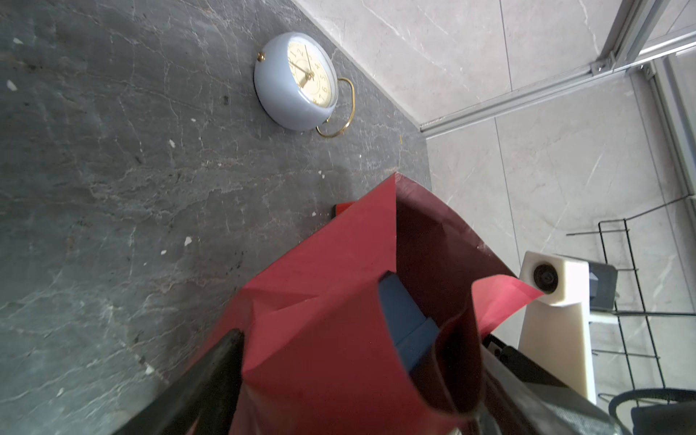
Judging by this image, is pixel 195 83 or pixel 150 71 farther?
pixel 195 83

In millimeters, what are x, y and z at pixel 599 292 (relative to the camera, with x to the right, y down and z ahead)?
(166, 53, 159)

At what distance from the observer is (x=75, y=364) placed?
5.12 inches

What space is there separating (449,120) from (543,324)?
638 mm

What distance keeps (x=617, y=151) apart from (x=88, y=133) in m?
0.840

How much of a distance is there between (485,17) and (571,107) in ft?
1.163

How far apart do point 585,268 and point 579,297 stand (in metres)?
0.018

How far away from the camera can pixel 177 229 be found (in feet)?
0.580

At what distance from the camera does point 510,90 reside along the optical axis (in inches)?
24.34

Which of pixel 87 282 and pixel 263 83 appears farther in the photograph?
pixel 263 83

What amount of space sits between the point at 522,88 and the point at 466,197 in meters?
0.285

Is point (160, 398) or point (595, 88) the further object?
point (595, 88)

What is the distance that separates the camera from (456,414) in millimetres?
65

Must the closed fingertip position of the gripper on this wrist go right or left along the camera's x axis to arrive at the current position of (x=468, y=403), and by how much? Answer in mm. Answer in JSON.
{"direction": "right", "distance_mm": 35}

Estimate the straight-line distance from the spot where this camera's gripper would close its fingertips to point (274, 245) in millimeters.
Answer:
165

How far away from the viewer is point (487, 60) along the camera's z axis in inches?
20.01

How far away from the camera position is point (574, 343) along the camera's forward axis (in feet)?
0.516

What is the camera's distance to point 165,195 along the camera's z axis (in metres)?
0.174

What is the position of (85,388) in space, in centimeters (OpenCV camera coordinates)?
(-14.3, 9.3, 13.2)

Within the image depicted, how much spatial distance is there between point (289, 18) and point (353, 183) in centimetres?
21.7

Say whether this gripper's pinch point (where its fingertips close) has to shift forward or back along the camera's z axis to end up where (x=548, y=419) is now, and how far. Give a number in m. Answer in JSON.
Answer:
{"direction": "back", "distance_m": 0.038}

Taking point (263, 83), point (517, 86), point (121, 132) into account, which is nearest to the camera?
point (121, 132)

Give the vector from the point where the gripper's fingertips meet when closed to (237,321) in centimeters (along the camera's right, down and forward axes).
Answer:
(-4.5, -0.6, 0.7)

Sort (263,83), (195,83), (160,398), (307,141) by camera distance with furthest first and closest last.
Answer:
(307,141) → (263,83) → (195,83) → (160,398)

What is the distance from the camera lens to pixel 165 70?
185 millimetres

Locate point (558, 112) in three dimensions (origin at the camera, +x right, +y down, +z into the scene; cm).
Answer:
(51.5, -21.4, 59.1)

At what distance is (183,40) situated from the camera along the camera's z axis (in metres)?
0.199
